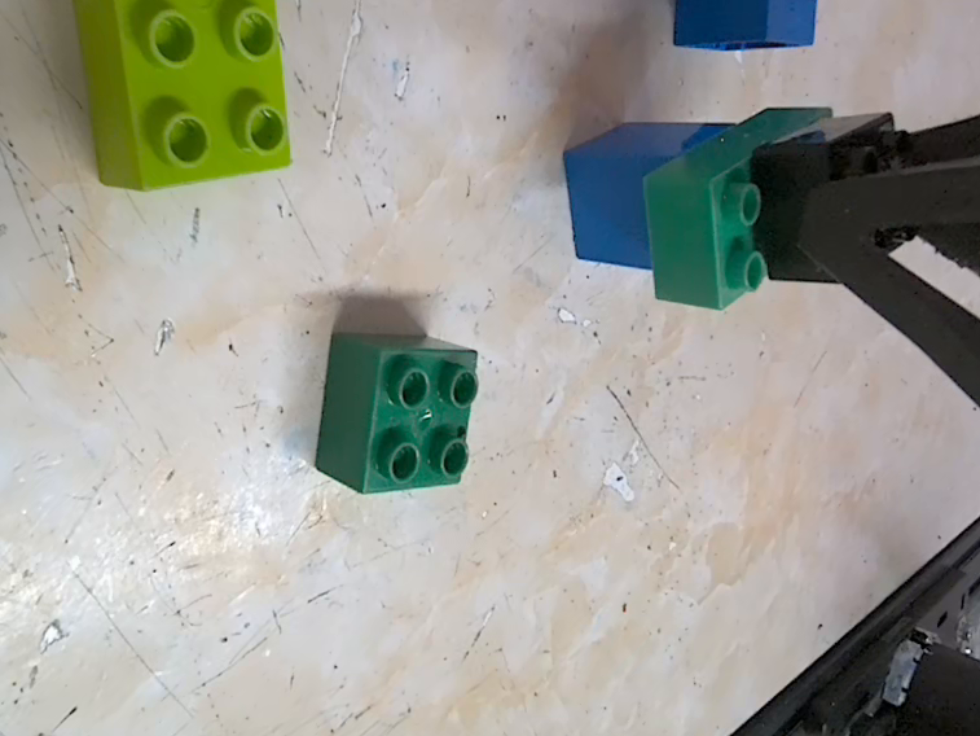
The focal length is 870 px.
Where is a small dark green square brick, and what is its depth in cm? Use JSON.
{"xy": [399, 385], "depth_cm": 19.3}
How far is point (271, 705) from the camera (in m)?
0.209
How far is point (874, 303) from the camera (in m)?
0.191
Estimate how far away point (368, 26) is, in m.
0.201
